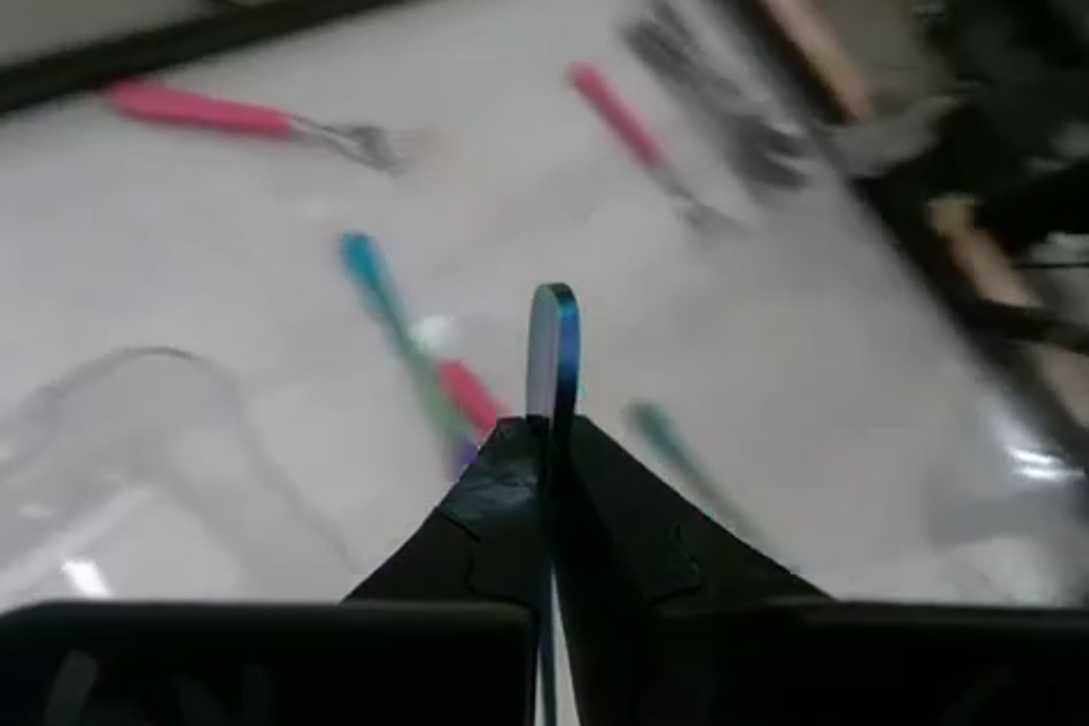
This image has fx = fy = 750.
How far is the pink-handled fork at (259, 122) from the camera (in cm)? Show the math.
True span ≈ 16.6 cm
Edges: (111, 91), (397, 152)
Apparent span = √((397 - 111)² + (152 - 91)²) = 292 px
Depth = focal length · true span / apparent span = 750 · 16.6 / 292 = 42.6 cm
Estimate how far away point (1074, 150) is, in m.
0.948
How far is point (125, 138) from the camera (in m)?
0.390
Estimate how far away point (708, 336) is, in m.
0.558
